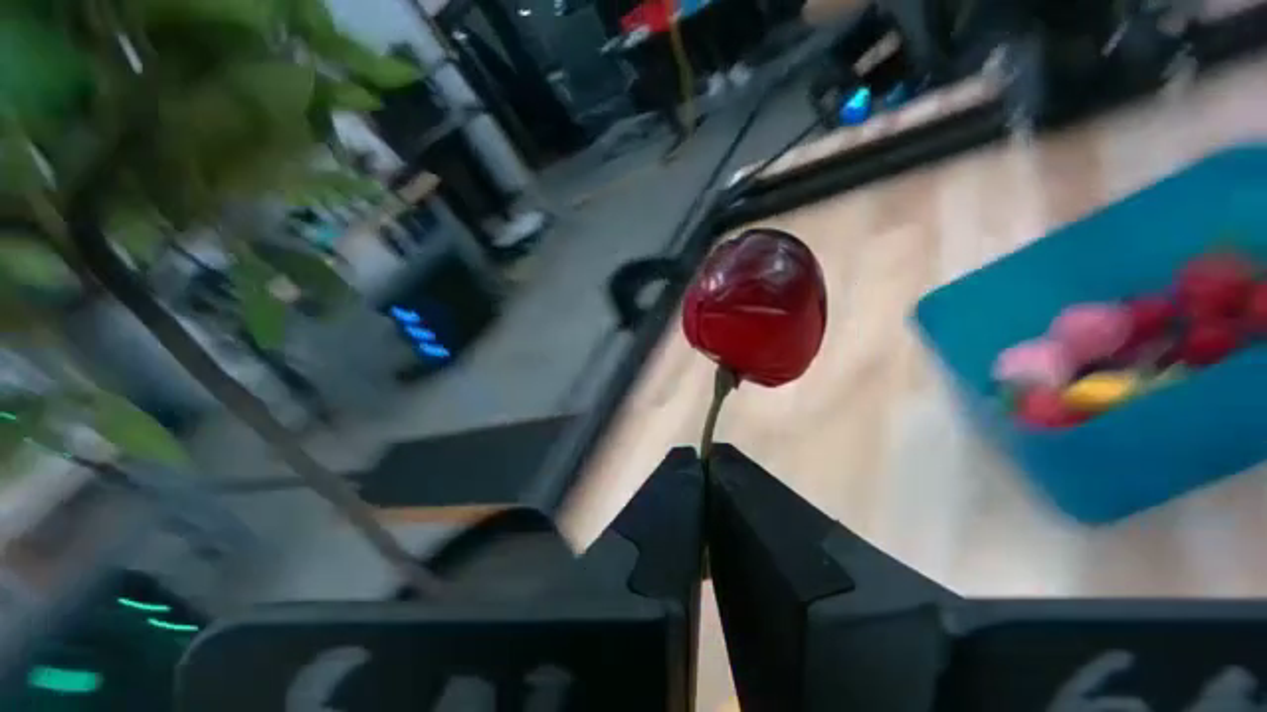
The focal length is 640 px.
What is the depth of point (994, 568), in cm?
27.9
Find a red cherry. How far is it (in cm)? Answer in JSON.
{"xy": [755, 305], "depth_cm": 10.3}
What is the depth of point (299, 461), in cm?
23.7
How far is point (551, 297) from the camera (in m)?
3.474
